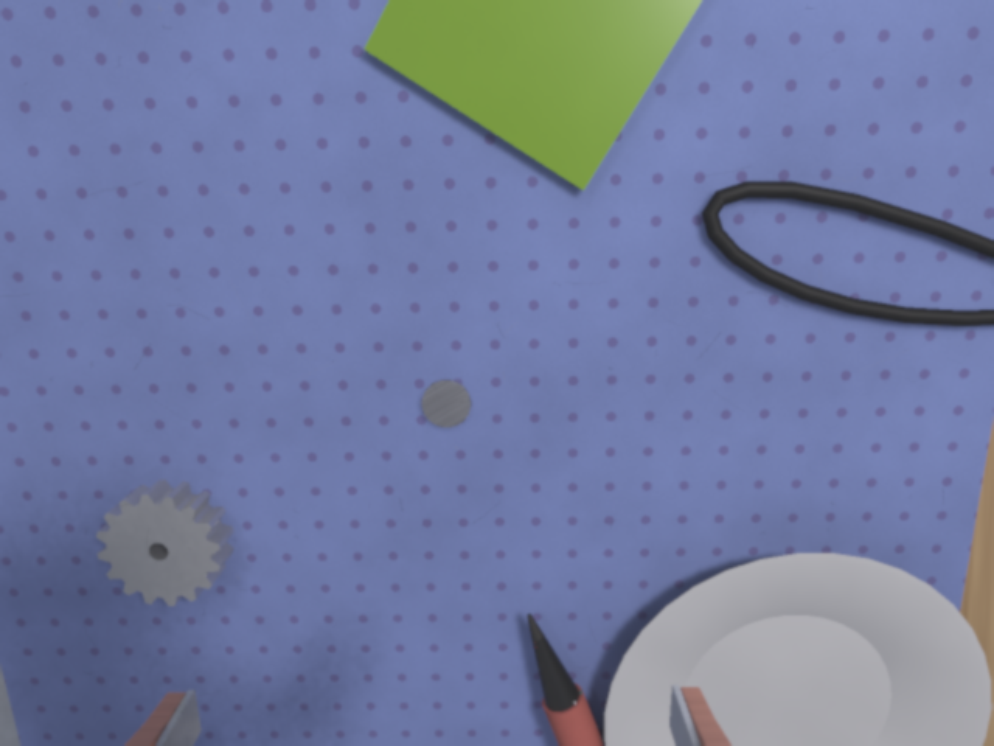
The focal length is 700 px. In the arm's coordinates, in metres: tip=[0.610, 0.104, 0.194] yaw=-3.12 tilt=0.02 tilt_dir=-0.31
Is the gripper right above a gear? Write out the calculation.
Gear: at (165, 543)
Going straight down, the gripper lands at: (479, 390)
Gap right in the picture ≈ -0.123 m
Gap up in the picture ≈ -0.057 m
Picture right, in the arm's axes = (cos(yaw), sin(yaw)) = (cos(-3.12), sin(-3.12)) = (-1.000, -0.022)
Picture up, in the arm's axes = (-sin(yaw), cos(yaw)) = (0.022, -1.000)
Move = gap right × picture right + gap up × picture up = -0.123 × (-1.000, -0.022) + (-0.057) × (0.022, -1.000) = (0.122, 0.060) m
Target = tip + move = (0.610, 0.104) + (0.122, 0.060) = (0.732, 0.164) m
Length of the move = √(0.122² + 0.060²) = 0.136 m
Lined up (within 0.02 m)? 0.136 ≥ 0.02, so no
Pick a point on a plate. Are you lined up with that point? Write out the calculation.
Plate: at (808, 659)
Going straight down, the gripper lands at: (479, 390)
Gap right in the picture ≈ 0.137 m
Gap up in the picture ≈ -0.118 m
Picture right, in the arm's axes = (cos(yaw), sin(yaw)) = (cos(-3.12), sin(-3.12)) = (-1.000, -0.022)
Picture up, in the arm's axes = (-sin(yaw), cos(yaw)) = (0.022, -1.000)
Move = gap right × picture right + gap up × picture up = 0.137 × (-1.000, -0.022) + (-0.118) × (0.022, -1.000) = (-0.140, 0.115) m
Target = tip + move = (0.610, 0.104) + (-0.140, 0.115) = (0.470, 0.219) m
Length of the move = √((-0.140)² + 0.115²) = 0.181 m
Lined up (within 0.02 m)? 0.181 ≥ 0.02, so no
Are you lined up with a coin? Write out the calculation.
Coin: at (446, 403)
Going straight down, the gripper lands at: (479, 390)
Gap right in the picture ≈ -0.013 m
Gap up in the picture ≈ -0.005 m
Picture right, in the arm's axes = (cos(yaw), sin(yaw)) = (cos(-3.12), sin(-3.12)) = (-1.000, -0.022)
Picture up, in the arm's axes = (-sin(yaw), cos(yaw)) = (0.022, -1.000)
Move = gap right × picture right + gap up × picture up = -0.013 × (-1.000, -0.022) + (-0.005) × (0.022, -1.000) = (0.013, 0.005) m
Target = tip + move = (0.610, 0.104) + (0.013, 0.005) = (0.623, 0.109) m
Length of the move = √(0.013² + 0.005²) = 0.014 m
Lined up (within 0.02 m)? 0.014 < 0.02, so yes
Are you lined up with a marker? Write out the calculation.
Marker: at (563, 697)
Going straight down, the gripper lands at: (479, 390)
Gap right in the picture ≈ 0.033 m
Gap up in the picture ≈ -0.128 m
Picture right, in the arm's axes = (cos(yaw), sin(yaw)) = (cos(-3.12), sin(-3.12)) = (-1.000, -0.022)
Picture up, in the arm's axes = (-sin(yaw), cos(yaw)) = (0.022, -1.000)
Move = gap right × picture right + gap up × picture up = 0.033 × (-1.000, -0.022) + (-0.128) × (0.022, -1.000) = (-0.036, 0.127) m
Target = tip + move = (0.610, 0.104) + (-0.036, 0.127) = (0.574, 0.231) m
Length of the move = √((-0.036)² + 0.127²) = 0.132 m
Lined up (within 0.02 m)? 0.132 ≥ 0.02, so no
